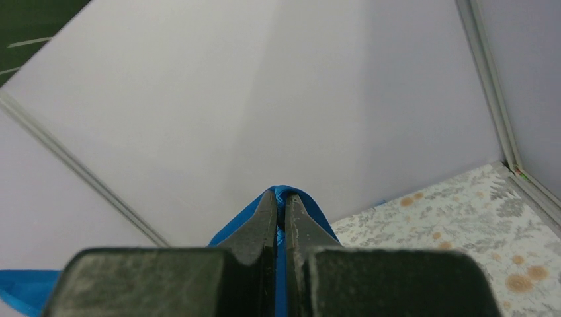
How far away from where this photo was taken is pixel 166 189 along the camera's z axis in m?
0.993

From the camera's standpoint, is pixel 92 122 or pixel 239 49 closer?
pixel 239 49

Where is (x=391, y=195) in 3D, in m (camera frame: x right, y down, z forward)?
(0.349, 0.107, 0.917)

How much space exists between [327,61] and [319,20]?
0.096 m

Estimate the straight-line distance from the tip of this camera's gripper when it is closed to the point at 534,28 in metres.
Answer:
0.582

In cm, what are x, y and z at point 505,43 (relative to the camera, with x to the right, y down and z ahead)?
(44.9, -24.0, 57.1)

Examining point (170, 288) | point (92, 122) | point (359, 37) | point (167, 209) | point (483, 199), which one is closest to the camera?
point (170, 288)

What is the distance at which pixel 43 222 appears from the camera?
0.838m

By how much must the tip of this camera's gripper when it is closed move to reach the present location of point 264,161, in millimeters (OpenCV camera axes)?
(-56, -19, 749)

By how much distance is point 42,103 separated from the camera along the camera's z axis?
851mm

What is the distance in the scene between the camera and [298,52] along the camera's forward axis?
720 mm

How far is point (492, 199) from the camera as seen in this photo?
723mm

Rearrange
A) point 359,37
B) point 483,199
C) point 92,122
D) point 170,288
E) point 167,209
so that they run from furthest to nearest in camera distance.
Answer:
1. point 167,209
2. point 92,122
3. point 483,199
4. point 359,37
5. point 170,288

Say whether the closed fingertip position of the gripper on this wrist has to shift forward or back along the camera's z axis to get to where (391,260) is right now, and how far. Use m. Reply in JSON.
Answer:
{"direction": "back", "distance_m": 0.117}

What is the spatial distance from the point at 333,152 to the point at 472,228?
1.319 ft

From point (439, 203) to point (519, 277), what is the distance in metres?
0.268

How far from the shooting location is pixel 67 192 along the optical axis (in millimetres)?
922

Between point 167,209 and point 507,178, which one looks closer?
point 507,178

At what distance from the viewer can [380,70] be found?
0.724 meters

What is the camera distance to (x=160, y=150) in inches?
35.83

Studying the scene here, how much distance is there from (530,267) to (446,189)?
294 mm

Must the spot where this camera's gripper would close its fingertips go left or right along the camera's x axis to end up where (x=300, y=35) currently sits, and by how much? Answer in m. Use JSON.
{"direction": "right", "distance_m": 0.043}

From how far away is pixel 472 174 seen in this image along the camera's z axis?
0.816 meters

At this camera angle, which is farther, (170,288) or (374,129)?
(374,129)

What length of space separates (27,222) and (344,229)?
943 mm

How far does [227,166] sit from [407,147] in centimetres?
54.9

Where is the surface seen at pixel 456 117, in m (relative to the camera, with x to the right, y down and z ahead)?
(0.466, -0.120, 0.765)
